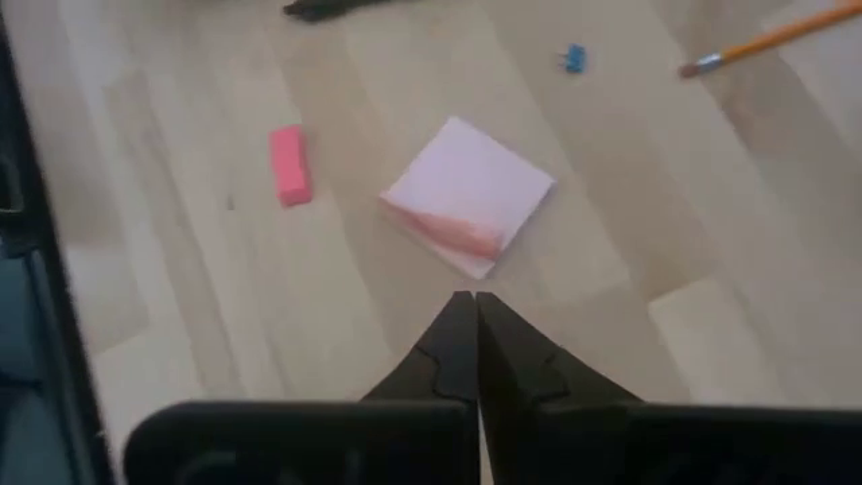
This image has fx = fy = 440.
**Question:** Would telling the robot to swing its gripper rightward in the camera frame send it away from it or toward it, with respect to the pink eraser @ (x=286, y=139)?
1: toward it
2: away from it
**Answer:** 2

**Question:** In the camera's view, which way, right or left, should the pink eraser be pushed to move it toward the gripper?
1: left
2: right
**Answer:** 2

